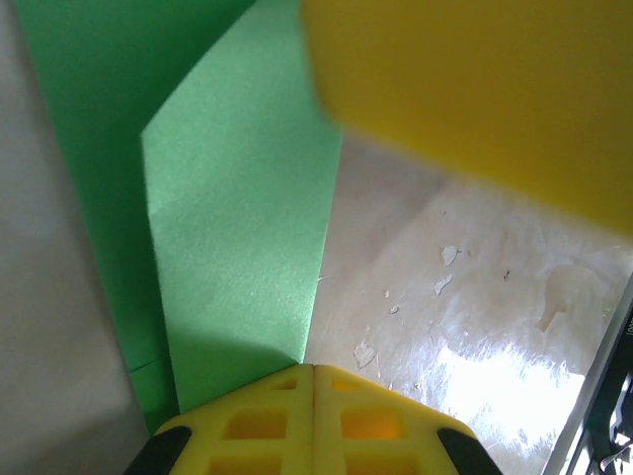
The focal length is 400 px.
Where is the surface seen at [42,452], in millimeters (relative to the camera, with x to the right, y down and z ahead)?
(-44, 35, 62)

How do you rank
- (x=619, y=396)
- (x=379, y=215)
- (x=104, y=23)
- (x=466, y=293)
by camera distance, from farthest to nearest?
(x=619, y=396), (x=466, y=293), (x=379, y=215), (x=104, y=23)

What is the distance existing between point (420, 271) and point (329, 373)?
2.06 inches

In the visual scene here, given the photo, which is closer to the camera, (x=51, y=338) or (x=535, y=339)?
(x=51, y=338)

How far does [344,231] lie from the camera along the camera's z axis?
0.10 meters

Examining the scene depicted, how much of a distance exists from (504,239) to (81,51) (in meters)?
0.15

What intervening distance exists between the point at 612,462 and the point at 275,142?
12.32 inches

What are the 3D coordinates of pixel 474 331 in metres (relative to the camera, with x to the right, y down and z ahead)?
(0.059, 0.035, 0.148)

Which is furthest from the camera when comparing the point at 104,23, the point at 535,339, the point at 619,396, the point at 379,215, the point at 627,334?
the point at 627,334

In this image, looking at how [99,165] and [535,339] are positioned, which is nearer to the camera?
[99,165]

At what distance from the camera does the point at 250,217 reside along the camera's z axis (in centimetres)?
6.9

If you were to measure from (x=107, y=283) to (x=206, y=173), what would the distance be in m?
0.03

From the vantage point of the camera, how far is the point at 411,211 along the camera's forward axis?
0.12 metres

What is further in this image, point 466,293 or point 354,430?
point 466,293

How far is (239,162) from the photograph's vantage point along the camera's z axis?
6.3cm

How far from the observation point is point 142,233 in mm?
66

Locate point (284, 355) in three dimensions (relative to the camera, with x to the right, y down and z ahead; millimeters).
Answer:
(-7, 26, 86)

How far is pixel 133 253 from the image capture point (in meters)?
0.07

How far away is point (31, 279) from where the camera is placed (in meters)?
0.06

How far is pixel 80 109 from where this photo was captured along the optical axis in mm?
60

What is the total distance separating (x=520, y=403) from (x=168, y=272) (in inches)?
6.89

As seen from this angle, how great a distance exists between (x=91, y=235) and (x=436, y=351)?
4.30 inches

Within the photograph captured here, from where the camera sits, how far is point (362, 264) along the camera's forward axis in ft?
0.35
